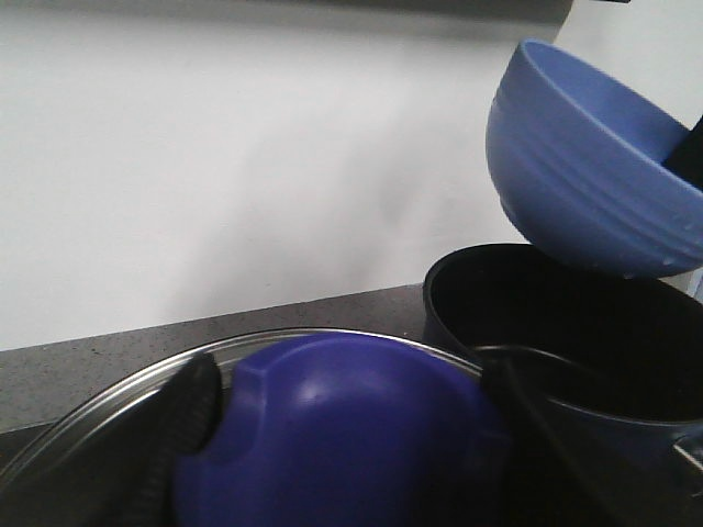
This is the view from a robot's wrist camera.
<question>Where along the depth axis is the spot at pixel x=649, y=316, counting from the camera (centimeters)?</question>
<answer>The depth is 35.1 cm.</answer>
<question>Relative to the camera, is the spot at pixel x=71, y=205 nearer than the spot at pixel x=302, y=447? Write 1 for yes and 0 for no.</question>
<answer>0</answer>
<question>Which is the more faraway one, the spot at pixel x=512, y=402 or the spot at pixel x=634, y=414?</question>
<answer>The spot at pixel x=634, y=414 is more distant.</answer>
<question>I'd like to know which is nearer the camera: the spot at pixel x=495, y=452 or the spot at pixel x=491, y=85.</question>
<answer>The spot at pixel x=495, y=452 is the nearer one.</answer>
<question>Report the point-to-point distance between the spot at pixel x=491, y=85 and the spot at pixel x=302, y=447. I need it in centimeters.</question>
<answer>Looks like 50.1 cm.</answer>
